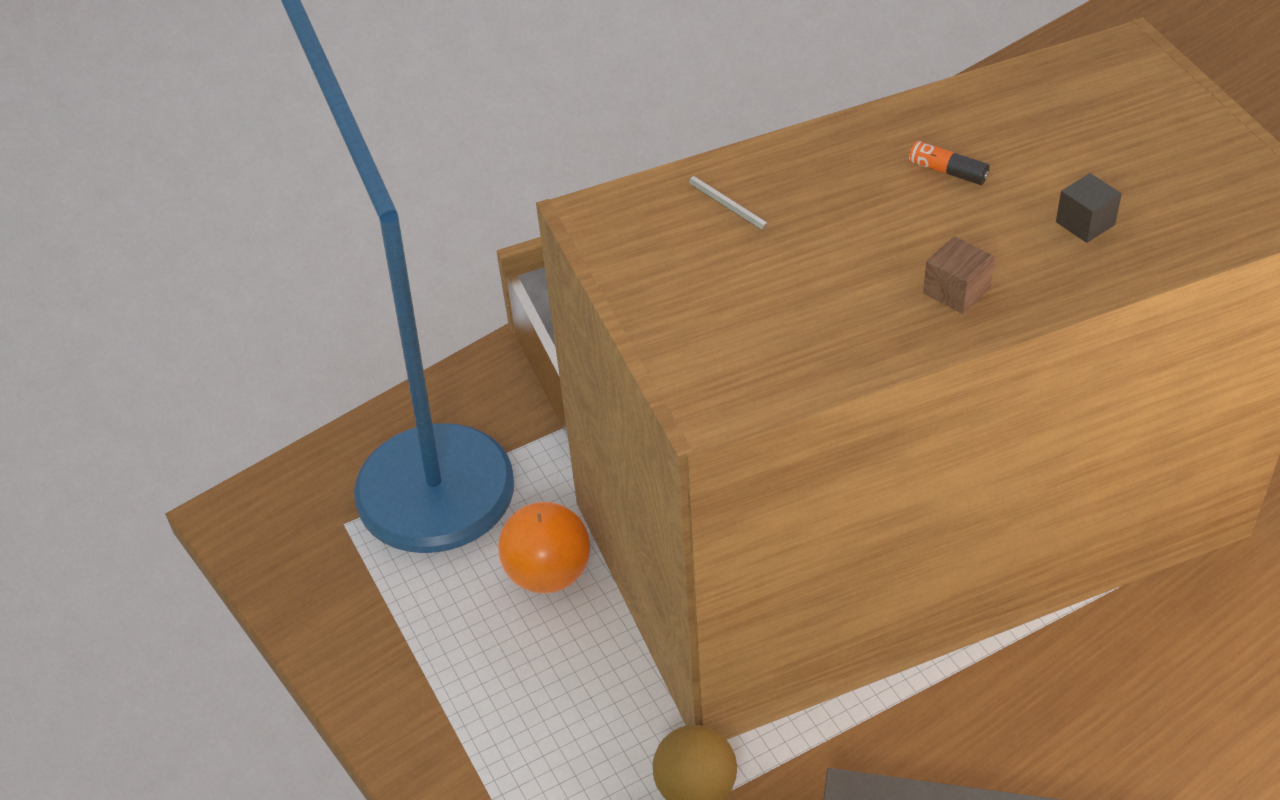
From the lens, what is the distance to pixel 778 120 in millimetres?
3037

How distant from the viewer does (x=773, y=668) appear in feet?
3.617

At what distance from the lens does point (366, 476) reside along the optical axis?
130.2 cm

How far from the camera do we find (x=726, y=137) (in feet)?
9.882

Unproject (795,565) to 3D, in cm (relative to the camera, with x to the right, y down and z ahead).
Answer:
(9.7, 10.3, 102.7)

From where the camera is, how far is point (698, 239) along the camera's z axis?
1.033 metres

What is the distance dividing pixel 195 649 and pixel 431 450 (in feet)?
3.958

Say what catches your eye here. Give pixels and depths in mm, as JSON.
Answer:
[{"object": "battery", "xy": [949, 162], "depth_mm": 1051}]

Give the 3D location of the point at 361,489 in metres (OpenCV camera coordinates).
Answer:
(-0.218, 0.070, 1.293)

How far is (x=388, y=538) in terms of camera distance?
1.264m

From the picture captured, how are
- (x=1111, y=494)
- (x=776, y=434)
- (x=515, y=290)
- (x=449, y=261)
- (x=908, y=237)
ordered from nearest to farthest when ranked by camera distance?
1. (x=776, y=434)
2. (x=908, y=237)
3. (x=1111, y=494)
4. (x=515, y=290)
5. (x=449, y=261)

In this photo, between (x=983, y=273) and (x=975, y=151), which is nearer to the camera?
(x=983, y=273)

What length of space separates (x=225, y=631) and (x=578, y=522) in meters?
1.263

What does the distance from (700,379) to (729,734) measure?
0.309m

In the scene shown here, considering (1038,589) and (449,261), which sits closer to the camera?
(1038,589)

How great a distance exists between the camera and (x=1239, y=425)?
1.118 metres

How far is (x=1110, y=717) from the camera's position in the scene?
3.738 ft

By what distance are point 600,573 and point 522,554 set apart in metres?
0.077
